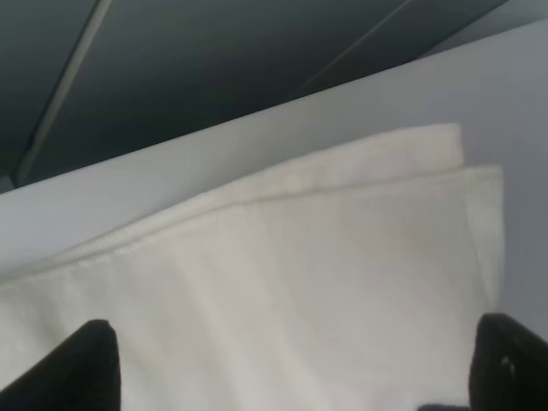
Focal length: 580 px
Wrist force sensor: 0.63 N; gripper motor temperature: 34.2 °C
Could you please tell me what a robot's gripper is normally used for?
It is normally used for grasping and holding objects.
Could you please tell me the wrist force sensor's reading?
0.63 N
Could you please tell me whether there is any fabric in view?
Yes, there is.
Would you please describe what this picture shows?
A folded, off-white cloth lies on a pale surface, with dark grey panels beyond it and black gripper parts at the bottom edge.
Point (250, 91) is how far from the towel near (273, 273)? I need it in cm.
43.4 cm
